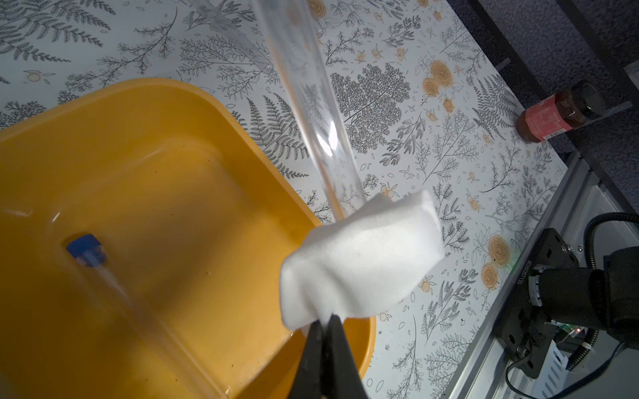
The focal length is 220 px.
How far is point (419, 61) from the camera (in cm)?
35.1
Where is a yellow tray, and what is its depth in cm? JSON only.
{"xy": [138, 165], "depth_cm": 19.1}
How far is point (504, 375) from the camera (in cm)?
26.5
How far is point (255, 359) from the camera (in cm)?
18.6
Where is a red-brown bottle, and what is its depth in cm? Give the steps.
Pixel: (575, 105)
Endpoints: (550, 96), (567, 130)
Span in the image = √((567 - 550)² + (130 - 96)²) = 38 px
Real span ≈ 5.5 cm
Distance from the camera = focal length · real span / span in the image = 220 · 5.5 / 38 = 31.8 cm
